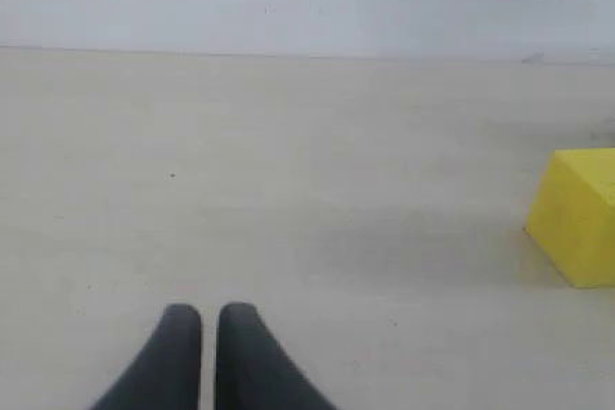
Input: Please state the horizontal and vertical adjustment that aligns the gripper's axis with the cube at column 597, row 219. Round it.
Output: right by 22 cm and down by 8 cm
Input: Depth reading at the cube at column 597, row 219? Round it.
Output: 40 cm
